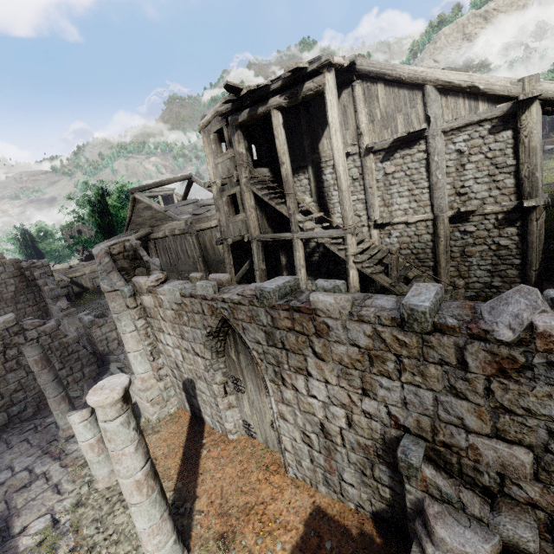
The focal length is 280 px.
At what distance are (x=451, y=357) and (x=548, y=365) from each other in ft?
2.70

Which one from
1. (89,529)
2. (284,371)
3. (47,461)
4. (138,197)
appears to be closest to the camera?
(284,371)

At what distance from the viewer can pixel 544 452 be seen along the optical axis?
295 centimetres

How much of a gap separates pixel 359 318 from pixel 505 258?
8.60 metres

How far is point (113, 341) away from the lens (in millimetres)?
12867

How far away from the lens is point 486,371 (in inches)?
121

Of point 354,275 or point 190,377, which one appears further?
point 354,275

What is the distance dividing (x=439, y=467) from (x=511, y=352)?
1918 mm

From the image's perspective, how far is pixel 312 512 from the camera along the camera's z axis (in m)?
5.29

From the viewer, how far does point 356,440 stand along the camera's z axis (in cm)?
462

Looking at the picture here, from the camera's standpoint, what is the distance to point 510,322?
2.83 m

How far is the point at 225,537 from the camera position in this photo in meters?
5.27

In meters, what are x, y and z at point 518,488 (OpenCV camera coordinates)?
(2.82, 2.47, 3.23)

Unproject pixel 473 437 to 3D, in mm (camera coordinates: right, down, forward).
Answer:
(2385, 1953, 3369)

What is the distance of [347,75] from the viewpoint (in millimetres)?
10445

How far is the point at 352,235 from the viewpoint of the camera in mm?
10016

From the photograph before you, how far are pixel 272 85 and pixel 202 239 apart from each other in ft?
33.1

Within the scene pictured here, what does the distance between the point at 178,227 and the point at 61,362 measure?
9387 mm

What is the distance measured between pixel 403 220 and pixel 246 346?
8.17 meters

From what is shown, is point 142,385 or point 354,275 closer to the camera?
point 142,385

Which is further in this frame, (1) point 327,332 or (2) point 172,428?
(2) point 172,428

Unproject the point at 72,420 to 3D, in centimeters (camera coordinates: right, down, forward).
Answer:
(-494, 345, 668)

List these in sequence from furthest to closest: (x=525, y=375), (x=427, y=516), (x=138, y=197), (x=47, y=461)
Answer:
(x=138, y=197)
(x=47, y=461)
(x=427, y=516)
(x=525, y=375)
